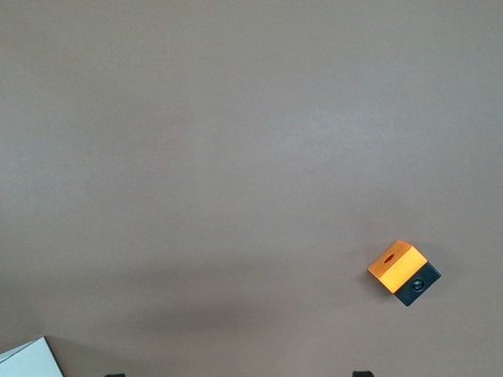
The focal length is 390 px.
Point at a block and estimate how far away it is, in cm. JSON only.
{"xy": [403, 268], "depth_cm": 57.7}
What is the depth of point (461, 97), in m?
0.610
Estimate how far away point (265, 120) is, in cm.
62.6
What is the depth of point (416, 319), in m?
0.666
